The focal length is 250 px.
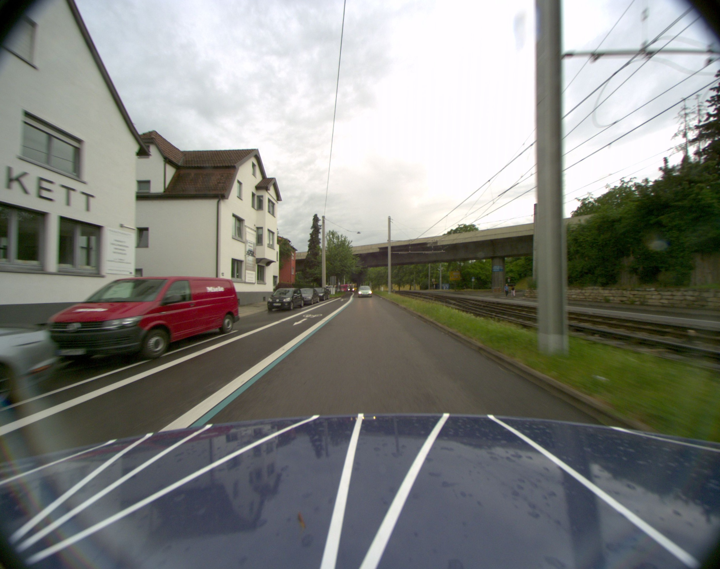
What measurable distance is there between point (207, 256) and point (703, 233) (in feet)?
105

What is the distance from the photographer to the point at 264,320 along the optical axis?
41.8 feet

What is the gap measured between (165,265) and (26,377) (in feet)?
50.9

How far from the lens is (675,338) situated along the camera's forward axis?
6.98 metres

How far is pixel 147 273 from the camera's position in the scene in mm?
16615

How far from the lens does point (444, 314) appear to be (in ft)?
34.8

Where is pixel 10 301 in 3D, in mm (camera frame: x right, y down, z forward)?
(-9613, 383, 6916)

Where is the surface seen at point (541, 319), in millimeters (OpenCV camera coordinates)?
(3343, 600, 4694)

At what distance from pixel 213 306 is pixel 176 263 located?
457 inches

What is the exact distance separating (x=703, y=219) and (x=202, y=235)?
31.8 meters

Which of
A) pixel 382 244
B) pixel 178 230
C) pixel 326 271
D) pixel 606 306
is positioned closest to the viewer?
pixel 178 230

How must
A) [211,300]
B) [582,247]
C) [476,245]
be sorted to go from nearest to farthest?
[211,300] → [582,247] → [476,245]

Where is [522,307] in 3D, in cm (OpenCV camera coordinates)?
(1018, 130, 1598)

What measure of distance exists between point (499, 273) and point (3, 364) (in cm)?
5069

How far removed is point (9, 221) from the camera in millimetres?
8197

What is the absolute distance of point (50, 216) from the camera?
7738 mm

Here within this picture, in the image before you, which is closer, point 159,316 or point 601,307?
point 159,316

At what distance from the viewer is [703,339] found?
7.21 meters

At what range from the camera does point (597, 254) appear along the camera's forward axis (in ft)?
74.0

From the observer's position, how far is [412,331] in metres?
8.69

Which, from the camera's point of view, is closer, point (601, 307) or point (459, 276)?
point (601, 307)

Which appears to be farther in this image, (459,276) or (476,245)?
(459,276)

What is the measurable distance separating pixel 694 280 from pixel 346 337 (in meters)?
24.3
